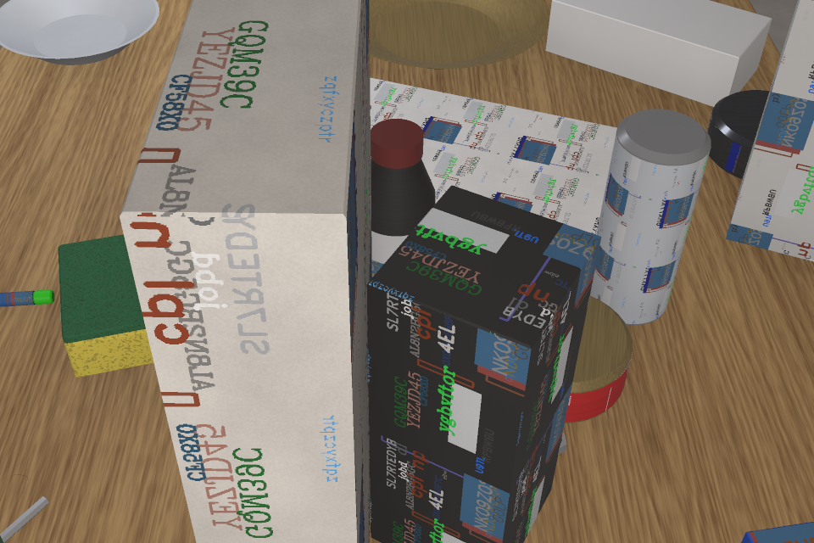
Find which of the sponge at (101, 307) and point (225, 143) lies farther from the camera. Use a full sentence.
In terms of distance to the camera, between the sponge at (101, 307) and point (225, 143) the larger belongs to the sponge at (101, 307).
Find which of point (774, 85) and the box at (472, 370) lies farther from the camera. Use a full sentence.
In terms of distance to the camera, between point (774, 85) and the box at (472, 370) the larger belongs to point (774, 85).
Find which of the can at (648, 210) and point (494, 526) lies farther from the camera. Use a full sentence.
In terms of distance to the camera, between the can at (648, 210) and point (494, 526) the larger belongs to the can at (648, 210).
